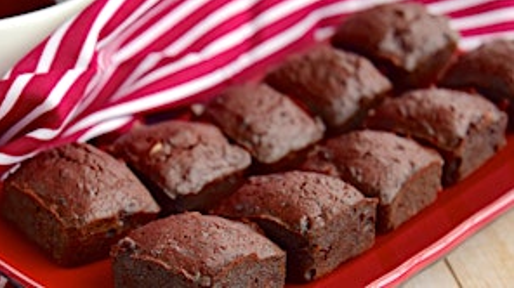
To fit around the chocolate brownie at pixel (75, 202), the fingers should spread 5.3 cm.
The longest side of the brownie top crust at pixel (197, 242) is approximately 5.2 cm.
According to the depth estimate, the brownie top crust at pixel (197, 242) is 60.5 cm from the camera.
